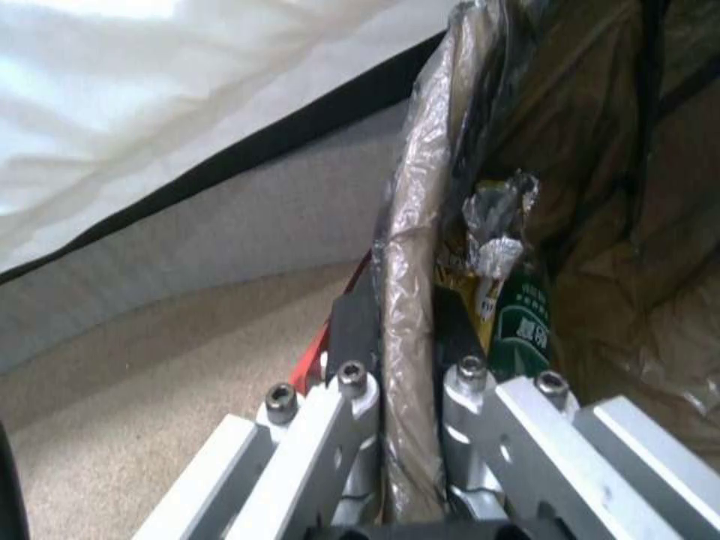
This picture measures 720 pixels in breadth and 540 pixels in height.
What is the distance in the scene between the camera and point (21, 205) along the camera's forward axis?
0.259m

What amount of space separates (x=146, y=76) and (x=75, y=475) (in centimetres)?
43.0

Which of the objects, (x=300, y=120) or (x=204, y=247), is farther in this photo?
(x=204, y=247)

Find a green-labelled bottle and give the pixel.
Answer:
(529,329)

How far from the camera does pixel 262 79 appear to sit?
26.6 centimetres

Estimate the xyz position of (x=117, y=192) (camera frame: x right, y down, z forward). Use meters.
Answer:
(-0.187, -0.046, 0.280)

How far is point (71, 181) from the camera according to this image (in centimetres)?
26.1

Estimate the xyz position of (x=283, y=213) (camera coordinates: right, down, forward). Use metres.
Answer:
(-0.094, -0.055, 0.455)

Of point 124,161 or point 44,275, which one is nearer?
point 124,161

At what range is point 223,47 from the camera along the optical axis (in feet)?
0.800

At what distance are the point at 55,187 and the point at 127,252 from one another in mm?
230

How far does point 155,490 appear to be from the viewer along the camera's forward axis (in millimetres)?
440

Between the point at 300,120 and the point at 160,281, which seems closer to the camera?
the point at 300,120

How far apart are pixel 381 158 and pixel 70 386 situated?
0.505m

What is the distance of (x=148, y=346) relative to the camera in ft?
1.734

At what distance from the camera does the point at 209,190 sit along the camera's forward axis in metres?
0.414

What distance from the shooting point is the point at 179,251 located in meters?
0.484

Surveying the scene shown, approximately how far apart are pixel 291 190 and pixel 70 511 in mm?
401
